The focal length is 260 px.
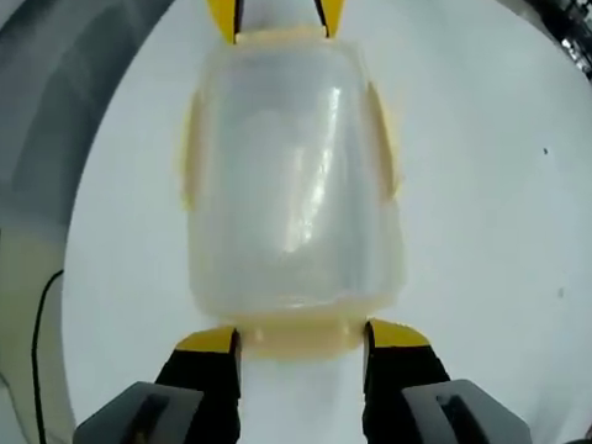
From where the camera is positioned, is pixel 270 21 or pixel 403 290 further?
pixel 270 21

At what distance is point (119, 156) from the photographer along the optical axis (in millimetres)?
210

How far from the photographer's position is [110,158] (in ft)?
0.687

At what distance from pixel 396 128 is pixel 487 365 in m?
0.275

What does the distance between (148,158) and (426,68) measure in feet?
1.068

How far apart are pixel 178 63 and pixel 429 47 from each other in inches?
12.58

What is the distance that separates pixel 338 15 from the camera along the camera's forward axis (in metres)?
0.131

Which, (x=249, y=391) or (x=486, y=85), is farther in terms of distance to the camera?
(x=486, y=85)

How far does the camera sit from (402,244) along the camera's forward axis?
8.31 inches

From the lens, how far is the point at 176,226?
0.668 ft

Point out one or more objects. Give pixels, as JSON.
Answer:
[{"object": "container", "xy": [294, 188]}]

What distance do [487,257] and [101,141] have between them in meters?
0.421

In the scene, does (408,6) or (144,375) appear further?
(408,6)

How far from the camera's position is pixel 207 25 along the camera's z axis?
24.3 centimetres

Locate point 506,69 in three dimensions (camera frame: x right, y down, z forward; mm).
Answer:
(349, -243, 269)

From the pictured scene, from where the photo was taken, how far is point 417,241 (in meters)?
0.212

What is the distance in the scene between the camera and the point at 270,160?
18.2 cm

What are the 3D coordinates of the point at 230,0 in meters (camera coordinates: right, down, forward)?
(-0.044, -0.141, 0.119)
